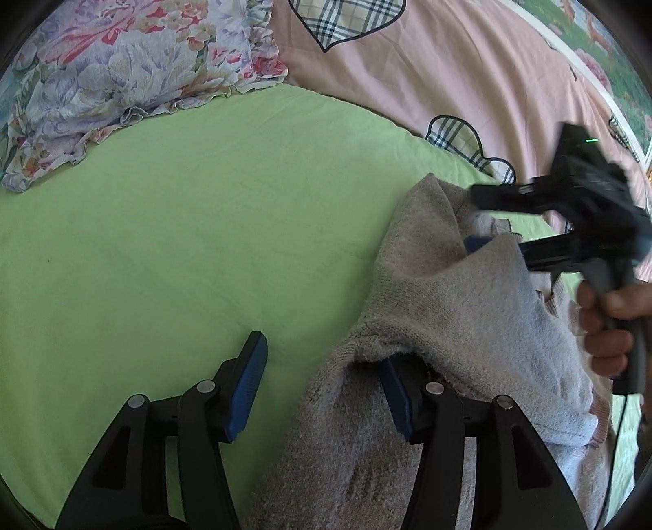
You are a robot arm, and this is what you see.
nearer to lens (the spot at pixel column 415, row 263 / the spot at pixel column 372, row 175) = The spot at pixel column 415, row 263
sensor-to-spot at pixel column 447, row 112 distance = 29.2 centimetres
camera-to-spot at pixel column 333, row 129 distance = 26.4 centimetres
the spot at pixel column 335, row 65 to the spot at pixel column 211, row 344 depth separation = 18.4 centimetres
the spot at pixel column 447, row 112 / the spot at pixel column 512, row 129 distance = 11.2 centimetres
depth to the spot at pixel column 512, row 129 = 25.8 centimetres
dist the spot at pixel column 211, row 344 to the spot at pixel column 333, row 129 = 26.6 centimetres
